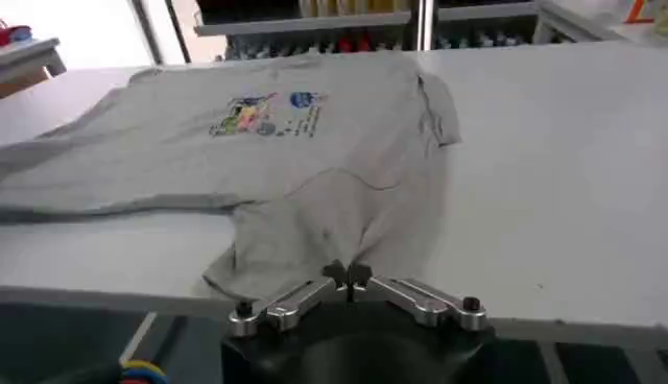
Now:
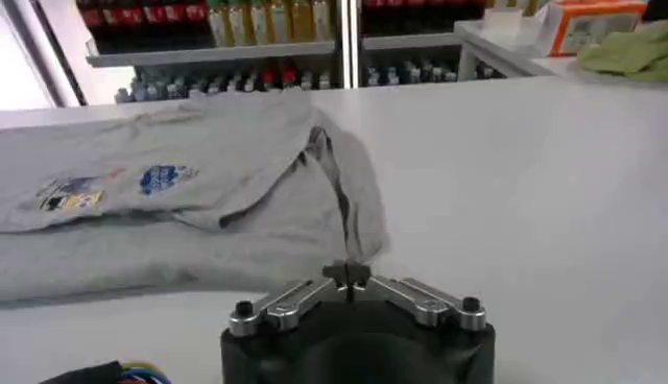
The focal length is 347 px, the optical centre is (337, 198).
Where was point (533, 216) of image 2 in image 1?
[574, 140]
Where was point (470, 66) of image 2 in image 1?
[545, 36]
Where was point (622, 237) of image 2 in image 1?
[643, 155]
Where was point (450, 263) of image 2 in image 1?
[505, 163]
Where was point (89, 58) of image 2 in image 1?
[196, 28]
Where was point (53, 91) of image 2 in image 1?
[155, 53]
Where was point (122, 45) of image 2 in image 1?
[223, 16]
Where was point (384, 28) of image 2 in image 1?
[459, 1]
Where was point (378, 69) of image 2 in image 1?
[450, 40]
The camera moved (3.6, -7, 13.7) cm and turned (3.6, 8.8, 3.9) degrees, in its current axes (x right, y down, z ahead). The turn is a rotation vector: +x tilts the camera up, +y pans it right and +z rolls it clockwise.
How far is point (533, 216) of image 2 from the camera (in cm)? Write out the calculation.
In image 1: (574, 140)
Lens distortion: small
Without the rotation = (574, 140) rotated by (-3.6, -8.8, -3.9) degrees = (498, 153)
Parallax in y = 153 - 216 = -63 px
Pixels from centre = 153 - 198 = -45 px
Depth = (focal length * move down - pixels from centre * move ahead) / parallax = (347 * (-7) - (-45) * 13.7) / (-63) = (-2429 - (-616.5)) / (-63) = -1812.5 / (-63) = 28.8 cm
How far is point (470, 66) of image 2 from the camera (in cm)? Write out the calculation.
In image 1: (545, 36)
Lens distortion: small
Without the rotation = (545, 36) rotated by (-3.6, -8.8, -3.9) degrees = (465, 62)
Parallax in x = 465 - 470 = -5 px, too small to triangulate
Depth ~ 108.3 cm
